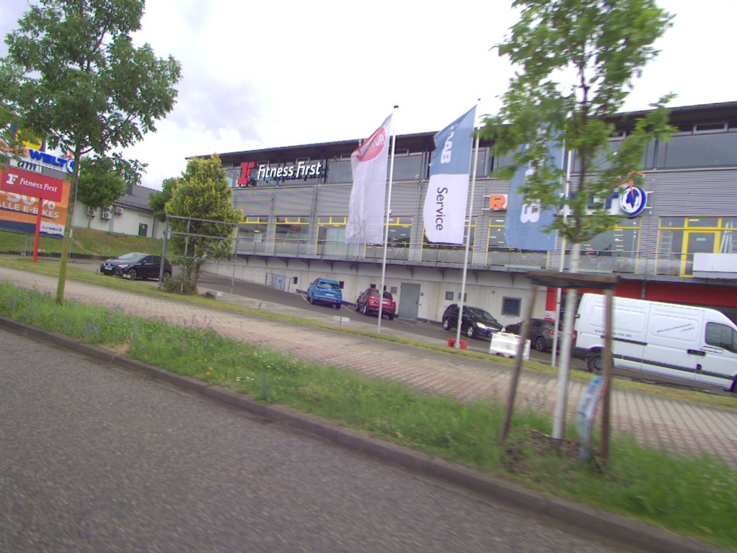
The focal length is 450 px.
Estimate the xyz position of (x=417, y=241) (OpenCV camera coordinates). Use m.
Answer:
(3.06, -2.12, 29.35)

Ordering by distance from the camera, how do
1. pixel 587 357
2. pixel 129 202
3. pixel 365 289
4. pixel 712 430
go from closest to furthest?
pixel 712 430
pixel 587 357
pixel 365 289
pixel 129 202

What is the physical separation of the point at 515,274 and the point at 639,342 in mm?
12255

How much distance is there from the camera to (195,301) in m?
15.8

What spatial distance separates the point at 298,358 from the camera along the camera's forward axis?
27.0 ft

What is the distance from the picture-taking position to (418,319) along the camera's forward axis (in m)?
29.0

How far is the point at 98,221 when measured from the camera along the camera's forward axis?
48473mm

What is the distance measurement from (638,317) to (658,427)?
882 cm

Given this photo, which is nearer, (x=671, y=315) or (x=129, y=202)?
(x=671, y=315)

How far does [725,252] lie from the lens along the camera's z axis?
22.7 m

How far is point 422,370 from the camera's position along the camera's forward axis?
28.2 ft

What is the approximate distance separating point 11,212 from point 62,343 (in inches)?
1077

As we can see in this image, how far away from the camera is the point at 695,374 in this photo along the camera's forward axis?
13483 millimetres

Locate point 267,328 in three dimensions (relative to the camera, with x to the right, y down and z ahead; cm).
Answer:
(-263, 131, 1165)

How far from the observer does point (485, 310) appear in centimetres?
2700

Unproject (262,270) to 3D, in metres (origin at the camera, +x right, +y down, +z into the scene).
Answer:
(-8.45, -0.47, 35.66)

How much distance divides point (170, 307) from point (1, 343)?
22.4 ft

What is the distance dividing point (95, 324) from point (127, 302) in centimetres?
650

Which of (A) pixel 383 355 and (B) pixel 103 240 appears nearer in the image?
(A) pixel 383 355

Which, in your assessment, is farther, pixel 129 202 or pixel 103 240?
pixel 129 202

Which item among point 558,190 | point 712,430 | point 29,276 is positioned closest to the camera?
point 558,190

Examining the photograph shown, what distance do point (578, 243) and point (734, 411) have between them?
6.46 meters

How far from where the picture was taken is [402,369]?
8.36 meters
